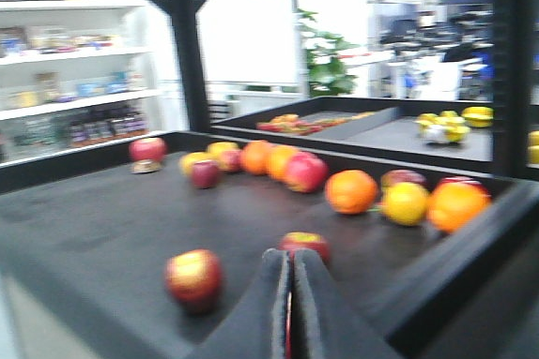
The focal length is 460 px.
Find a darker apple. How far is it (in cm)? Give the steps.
Position in the image: (295, 241)
Edge pixels: (281, 241), (328, 251)
Size in pixels = sqrt((328 - 281)^2 + (251 - 241)^2) = 48 px
Real size: about 7.1 cm
Distance = focal length * real size / size in pixels = 460 * 7.1 / 48 = 68.0 cm
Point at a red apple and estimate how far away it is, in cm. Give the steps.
Position in the image: (305, 173)
Edge pixels: (292, 189), (317, 156)
Size in pixels = sqrt((317 - 292)^2 + (189 - 156)^2) = 41 px
Real size: about 9.7 cm
Distance = focal length * real size / size in pixels = 460 * 9.7 / 41 = 108.8 cm
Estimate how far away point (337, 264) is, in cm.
74.8
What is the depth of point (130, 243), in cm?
88.8
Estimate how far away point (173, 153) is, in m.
1.586
